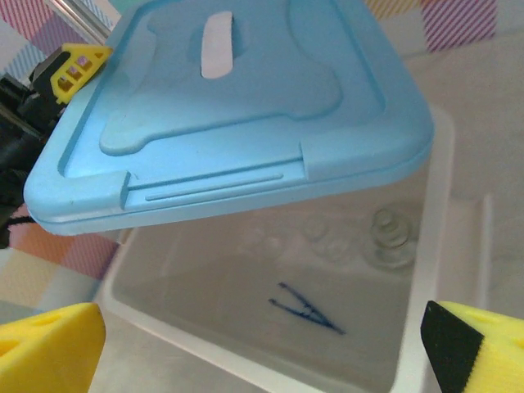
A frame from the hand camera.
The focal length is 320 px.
In the pointing direction, the distance still to close between the jaws and the raised lid seen at (229, 106) is 0.140 m.
In the pointing direction, the distance still to close between the jaws and the white tub seen at (246, 372) is 0.080 m.
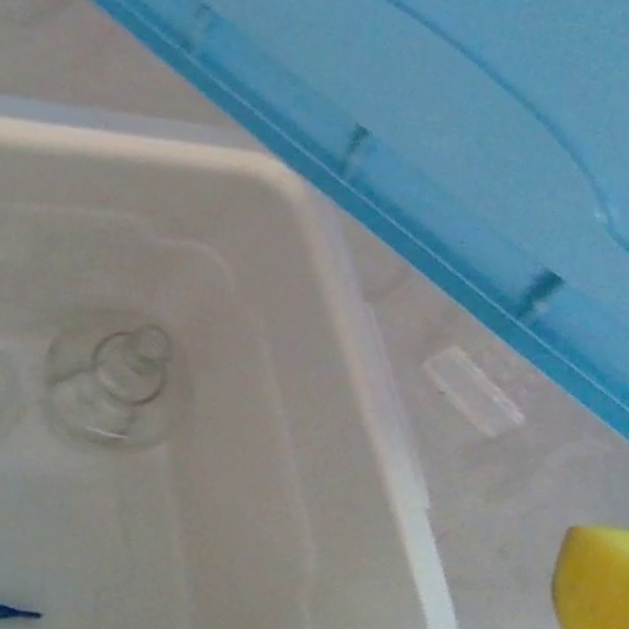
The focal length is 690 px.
In the pointing direction, the distance still to close between the jaws and the white tub seen at (368, 390) is 0.160 m.
In the pointing direction, the distance still to close between the jaws and the flask seen at (113, 382) is 0.231 m.
